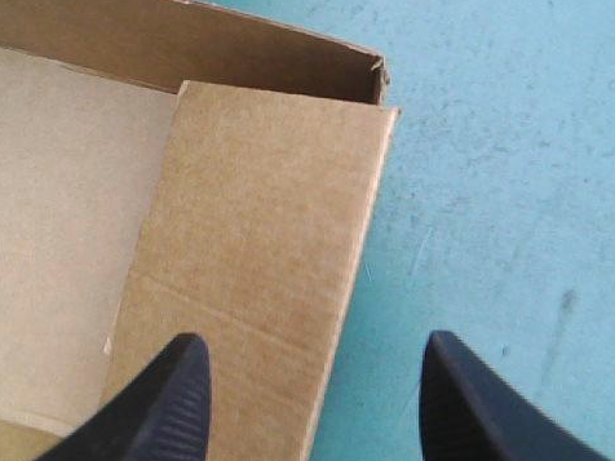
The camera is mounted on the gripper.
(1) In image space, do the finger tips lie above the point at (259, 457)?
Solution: Yes
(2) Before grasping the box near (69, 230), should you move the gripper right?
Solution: No
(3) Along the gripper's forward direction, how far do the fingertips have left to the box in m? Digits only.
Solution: 0.190
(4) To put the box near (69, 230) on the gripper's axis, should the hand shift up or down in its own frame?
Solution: down
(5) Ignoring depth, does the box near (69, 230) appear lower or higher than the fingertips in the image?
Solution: Higher
